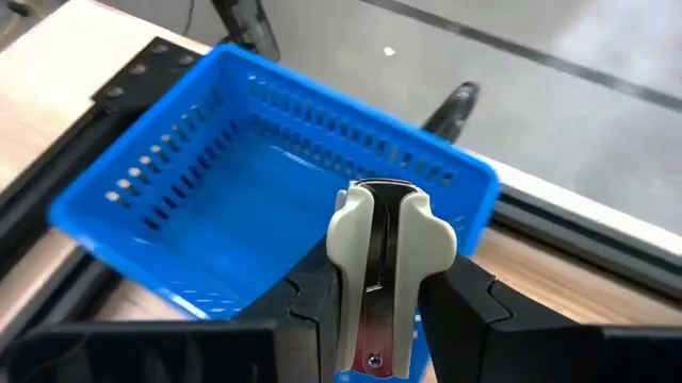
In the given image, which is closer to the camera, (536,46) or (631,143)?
(631,143)

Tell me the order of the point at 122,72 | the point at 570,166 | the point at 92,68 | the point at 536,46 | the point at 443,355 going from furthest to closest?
the point at 536,46 > the point at 570,166 > the point at 92,68 > the point at 122,72 > the point at 443,355

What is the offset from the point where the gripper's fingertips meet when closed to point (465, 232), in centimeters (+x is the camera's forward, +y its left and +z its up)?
(3.8, -4.2, 0.3)

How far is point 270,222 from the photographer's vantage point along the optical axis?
0.641 ft

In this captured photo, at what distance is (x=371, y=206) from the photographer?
0.084 m

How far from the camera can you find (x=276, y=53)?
54.74 inches

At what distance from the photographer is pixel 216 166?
208mm

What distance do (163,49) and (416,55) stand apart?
55.16 inches

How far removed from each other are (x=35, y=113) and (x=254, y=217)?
0.551 ft

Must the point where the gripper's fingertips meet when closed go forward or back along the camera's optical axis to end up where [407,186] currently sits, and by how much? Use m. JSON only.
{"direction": "back", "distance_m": 0.020}

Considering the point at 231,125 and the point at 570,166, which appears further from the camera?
the point at 570,166

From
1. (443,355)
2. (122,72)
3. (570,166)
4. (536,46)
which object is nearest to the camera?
(443,355)

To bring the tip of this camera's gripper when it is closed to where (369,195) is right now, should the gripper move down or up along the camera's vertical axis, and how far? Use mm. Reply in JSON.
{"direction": "up", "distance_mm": 19}

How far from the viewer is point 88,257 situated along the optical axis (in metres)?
0.172

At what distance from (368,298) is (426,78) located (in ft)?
4.754

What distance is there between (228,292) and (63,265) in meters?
0.081

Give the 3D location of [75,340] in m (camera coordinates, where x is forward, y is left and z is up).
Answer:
(0.034, 0.027, -0.015)

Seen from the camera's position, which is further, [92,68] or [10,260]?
[92,68]

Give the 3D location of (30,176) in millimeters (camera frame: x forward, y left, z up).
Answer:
(189, 173, 10)

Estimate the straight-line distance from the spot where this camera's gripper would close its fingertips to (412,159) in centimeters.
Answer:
7.1

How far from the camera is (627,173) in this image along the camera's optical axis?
4.018 feet

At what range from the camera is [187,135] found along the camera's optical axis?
18.4 cm

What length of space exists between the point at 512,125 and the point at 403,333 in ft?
4.603

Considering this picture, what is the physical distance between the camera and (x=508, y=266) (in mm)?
197

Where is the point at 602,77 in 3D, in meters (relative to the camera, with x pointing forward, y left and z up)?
(1.439, -1.092, 0.495)

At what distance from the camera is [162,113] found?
0.543ft

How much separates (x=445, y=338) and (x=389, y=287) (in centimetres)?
1.9
